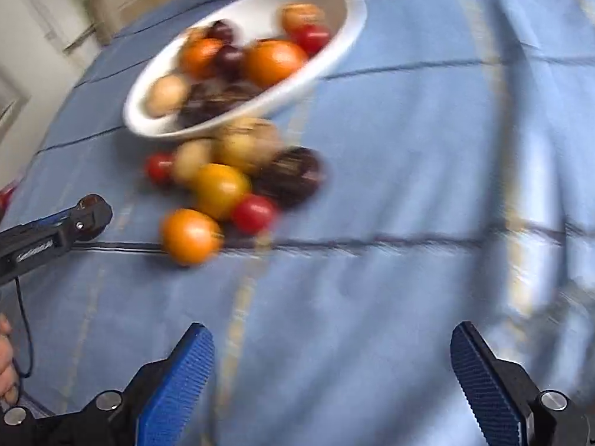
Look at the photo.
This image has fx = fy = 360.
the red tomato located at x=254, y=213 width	2.6cm
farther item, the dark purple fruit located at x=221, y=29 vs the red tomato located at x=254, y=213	The dark purple fruit
